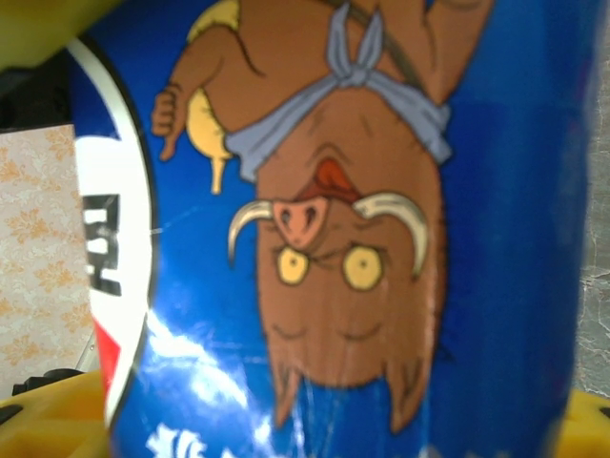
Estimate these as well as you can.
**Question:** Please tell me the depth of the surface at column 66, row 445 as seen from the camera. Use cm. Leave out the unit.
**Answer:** 5.5

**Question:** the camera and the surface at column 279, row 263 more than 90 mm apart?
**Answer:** Nope.

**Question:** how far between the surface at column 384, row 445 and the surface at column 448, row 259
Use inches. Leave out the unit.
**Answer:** 1.1

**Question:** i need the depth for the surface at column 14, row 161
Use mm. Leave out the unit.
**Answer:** 523

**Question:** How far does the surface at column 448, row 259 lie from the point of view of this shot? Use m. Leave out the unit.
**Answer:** 0.053

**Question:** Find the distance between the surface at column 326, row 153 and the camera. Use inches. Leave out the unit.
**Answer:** 2.1

